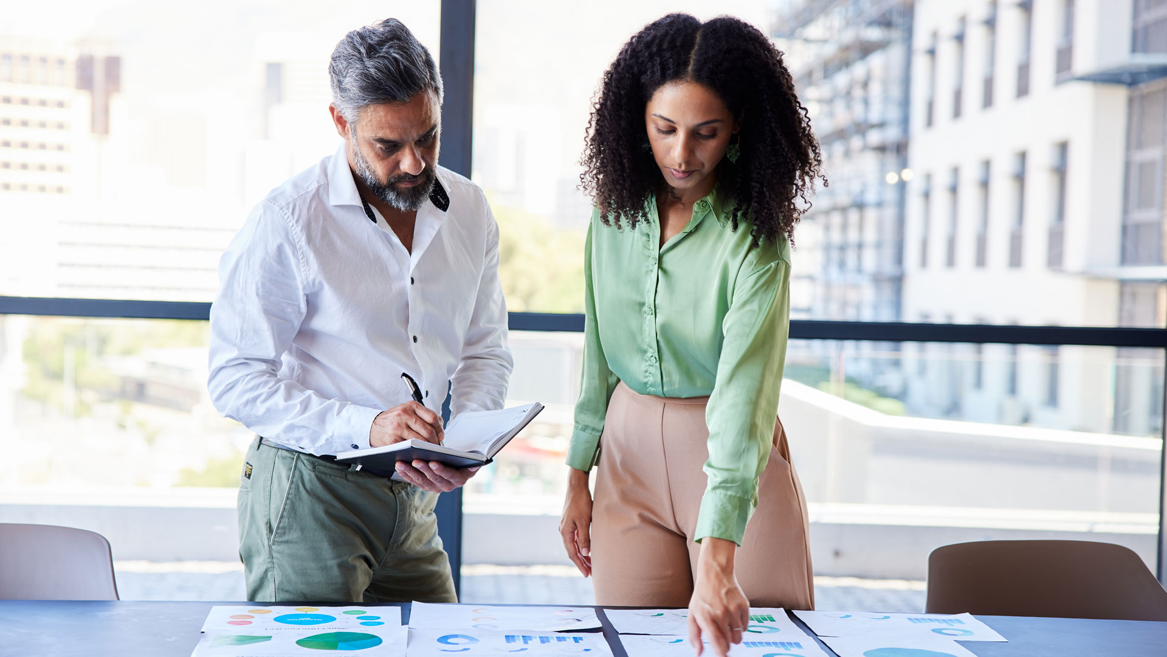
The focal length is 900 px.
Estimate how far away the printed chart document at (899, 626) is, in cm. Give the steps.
Opposite edges: (803, 622), (989, 627)
Real size ~ 31.6 cm
Apparent size = sqrt((989 - 803)**2 + (627 - 622)**2) = 186 px
Depth = focal length * real size / apparent size = 900 * 31.6 / 186 = 152.9 cm
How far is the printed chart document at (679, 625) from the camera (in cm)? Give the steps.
Opposite edges: (612, 623), (792, 621)
Real size ~ 29.8 cm
Apparent size = sqrt((792 - 612)**2 + (623 - 621)**2) = 180 px
Depth = focal length * real size / apparent size = 900 * 29.8 / 180 = 149.0 cm
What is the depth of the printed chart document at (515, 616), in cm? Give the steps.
Opposite edges: (410, 615), (598, 619)
Real size ~ 31.0 cm
Apparent size = sqrt((598 - 410)**2 + (619 - 615)**2) = 188 px
Depth = focal length * real size / apparent size = 900 * 31.0 / 188 = 148.4 cm
